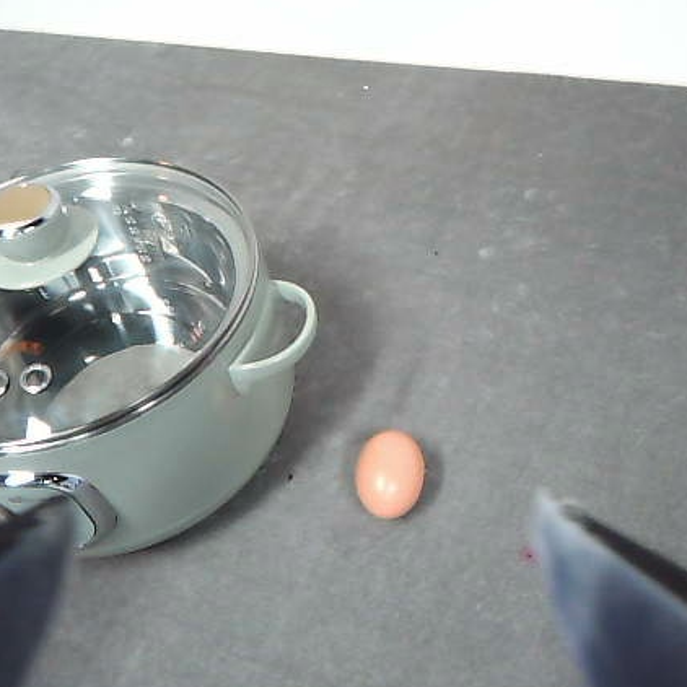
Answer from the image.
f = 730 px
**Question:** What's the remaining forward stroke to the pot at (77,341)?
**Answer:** about 39.3 cm

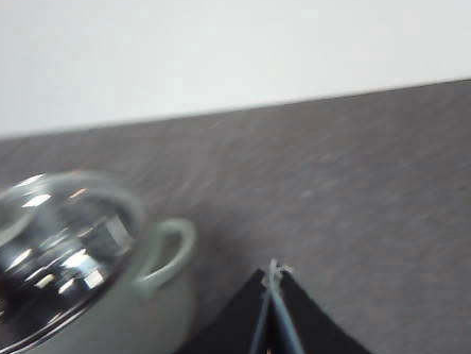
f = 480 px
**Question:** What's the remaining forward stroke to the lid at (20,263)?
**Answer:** about 30.3 cm

